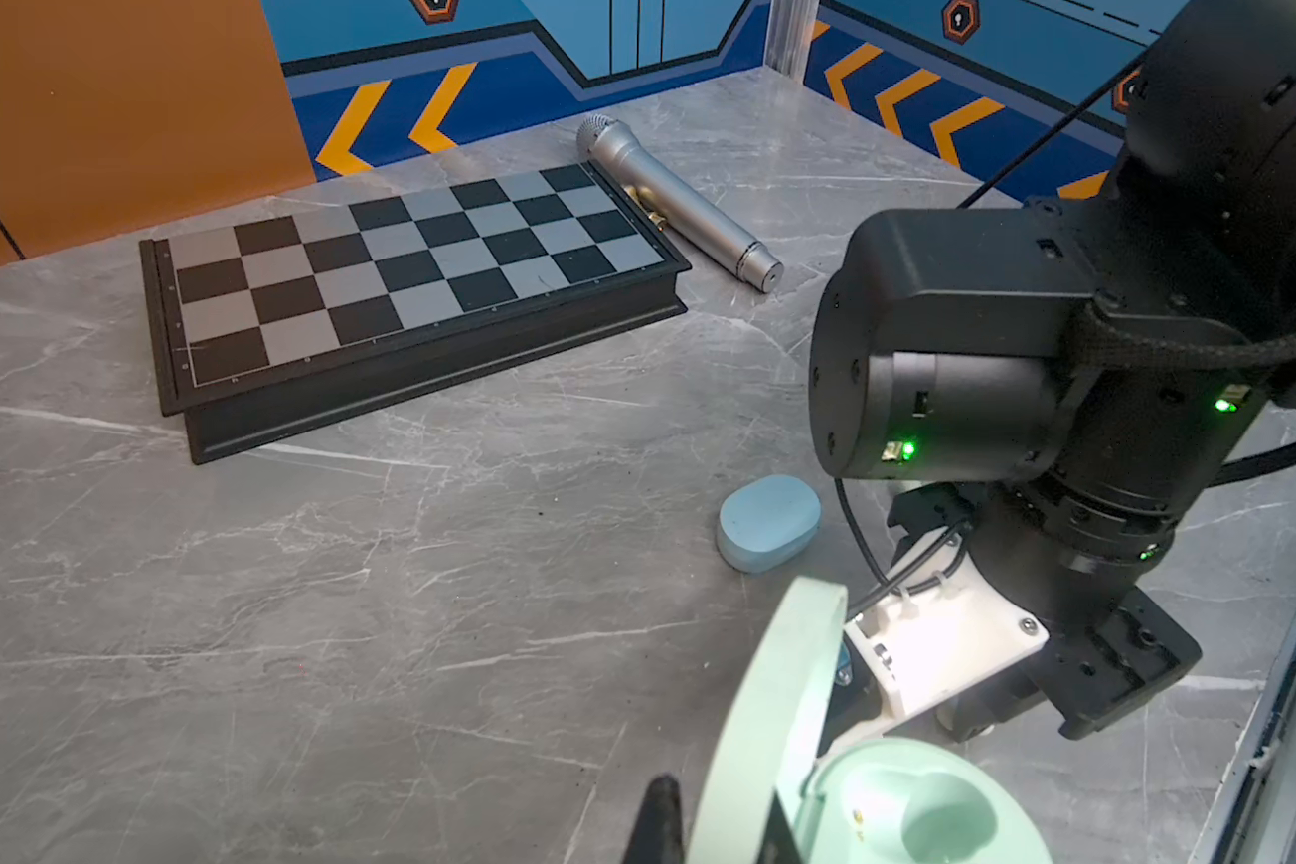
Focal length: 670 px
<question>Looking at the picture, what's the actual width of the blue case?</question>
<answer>43 mm</answer>
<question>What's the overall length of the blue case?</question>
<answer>62 mm</answer>
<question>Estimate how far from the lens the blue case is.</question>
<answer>354 mm</answer>
